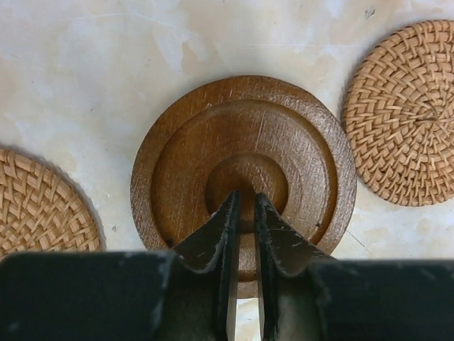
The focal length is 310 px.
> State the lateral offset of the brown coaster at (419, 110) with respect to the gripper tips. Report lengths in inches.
Should be 3.5 inches right.
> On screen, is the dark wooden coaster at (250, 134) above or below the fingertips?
In the 2D image, the dark wooden coaster at (250, 134) is above the fingertips.
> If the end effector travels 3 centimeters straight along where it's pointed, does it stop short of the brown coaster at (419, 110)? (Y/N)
Y
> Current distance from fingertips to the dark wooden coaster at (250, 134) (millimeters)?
Estimated at 32 millimeters.
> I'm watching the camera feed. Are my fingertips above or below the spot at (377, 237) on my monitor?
In the picture, the fingertips are above the spot at (377, 237).
